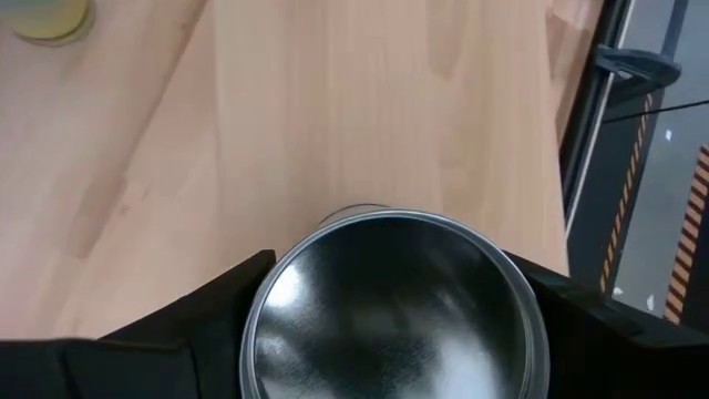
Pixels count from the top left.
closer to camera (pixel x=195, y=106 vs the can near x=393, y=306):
the can near x=393, y=306
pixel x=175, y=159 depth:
30.7 cm
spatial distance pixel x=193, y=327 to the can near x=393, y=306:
4.6 cm
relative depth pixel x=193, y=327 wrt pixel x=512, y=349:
-2.4 cm
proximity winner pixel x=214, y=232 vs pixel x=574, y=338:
pixel x=574, y=338
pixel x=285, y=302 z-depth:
8.4 cm
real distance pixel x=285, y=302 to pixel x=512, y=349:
5.5 cm
